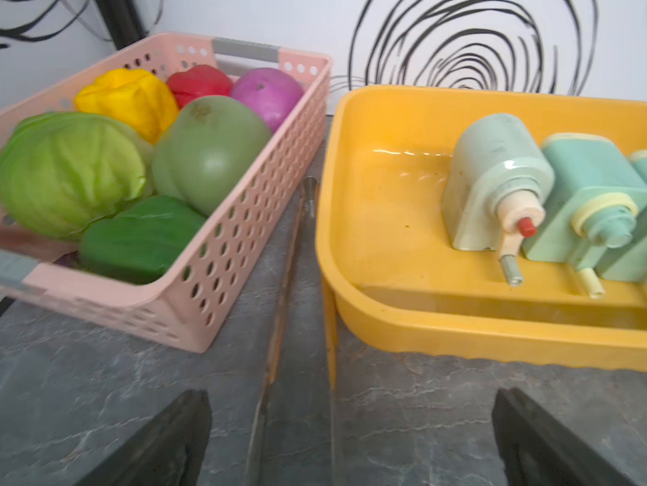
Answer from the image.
Lining up the fingers on the mint green sharpener located at (597, 198) means moving them 16.4 cm to the right and 1.3 cm up.
The axial distance from the jaws to the mint green sharpener located at (597, 198) is 12.6 cm.
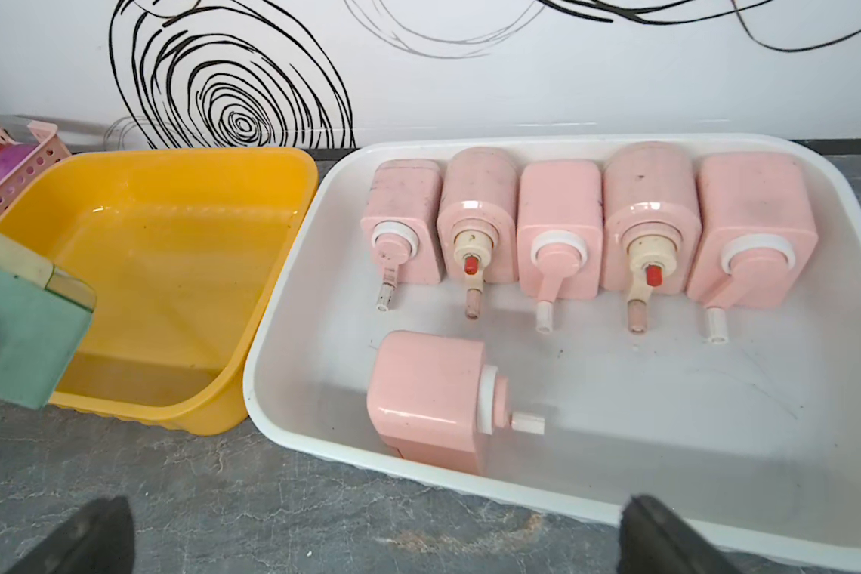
The axial distance from the jaws to the end pink sharpener located at (436, 394) is 15.1 cm.
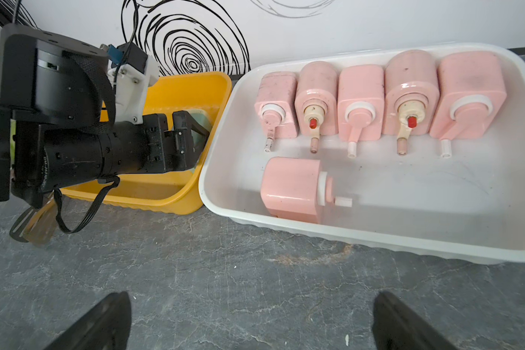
The axial distance from the jaws to the white storage box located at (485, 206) is 16.3 cm.
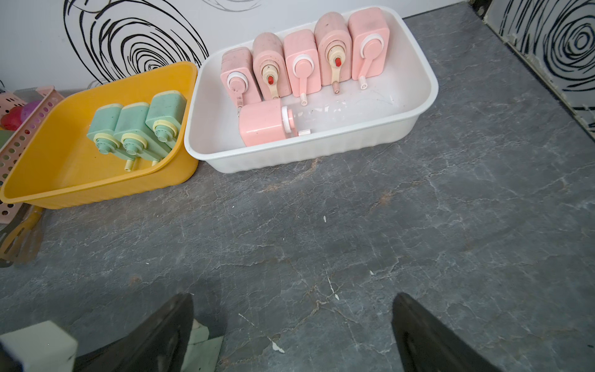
The axial distance from the jaws to the white storage box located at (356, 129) is 19.4 cm.
